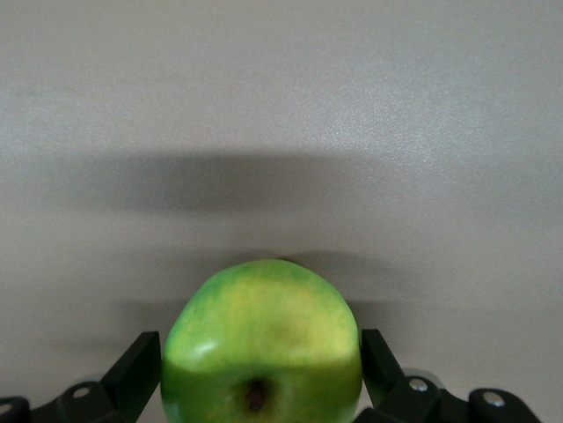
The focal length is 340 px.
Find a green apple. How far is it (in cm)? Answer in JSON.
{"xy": [262, 347], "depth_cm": 11.1}
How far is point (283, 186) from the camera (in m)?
0.16
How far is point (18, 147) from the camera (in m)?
0.17
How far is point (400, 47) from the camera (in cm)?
15.0
